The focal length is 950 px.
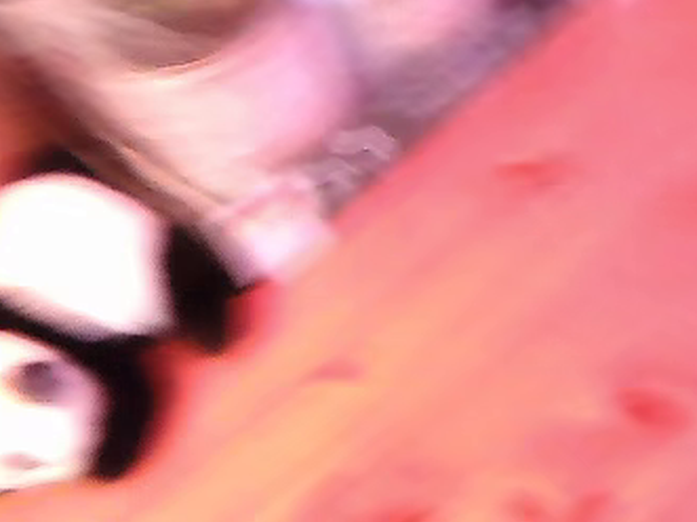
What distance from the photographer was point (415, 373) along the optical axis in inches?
19.34

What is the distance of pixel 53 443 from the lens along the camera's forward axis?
1.511 ft

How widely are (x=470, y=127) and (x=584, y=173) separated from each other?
3.33 inches

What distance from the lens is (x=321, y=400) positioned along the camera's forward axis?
1.613ft

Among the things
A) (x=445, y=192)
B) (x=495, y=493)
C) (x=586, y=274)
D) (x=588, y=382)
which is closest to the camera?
(x=495, y=493)

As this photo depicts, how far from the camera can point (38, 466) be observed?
464mm

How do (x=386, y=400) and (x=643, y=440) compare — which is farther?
(x=386, y=400)

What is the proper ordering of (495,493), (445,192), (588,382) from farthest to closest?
(445,192), (588,382), (495,493)

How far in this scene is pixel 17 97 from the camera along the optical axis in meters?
0.561

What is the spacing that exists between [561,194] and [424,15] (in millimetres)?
128

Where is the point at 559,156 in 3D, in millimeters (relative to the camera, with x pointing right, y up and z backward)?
(128, 63, -582)

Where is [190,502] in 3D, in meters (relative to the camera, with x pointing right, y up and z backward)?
(-0.078, -0.118, -0.463)

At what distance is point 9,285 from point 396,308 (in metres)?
0.202

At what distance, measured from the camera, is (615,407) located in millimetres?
441

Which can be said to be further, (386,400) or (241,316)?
(241,316)

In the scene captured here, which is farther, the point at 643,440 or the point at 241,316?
the point at 241,316

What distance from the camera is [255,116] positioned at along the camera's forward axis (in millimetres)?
507

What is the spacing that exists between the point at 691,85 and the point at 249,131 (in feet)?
0.892

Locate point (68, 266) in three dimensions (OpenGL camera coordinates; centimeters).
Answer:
(-14.0, -0.3, -49.1)

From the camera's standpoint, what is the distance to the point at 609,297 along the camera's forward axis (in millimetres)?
497

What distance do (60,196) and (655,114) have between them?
1.133 feet

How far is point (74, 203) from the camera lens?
1.651ft

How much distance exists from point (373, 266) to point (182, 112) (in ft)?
0.450
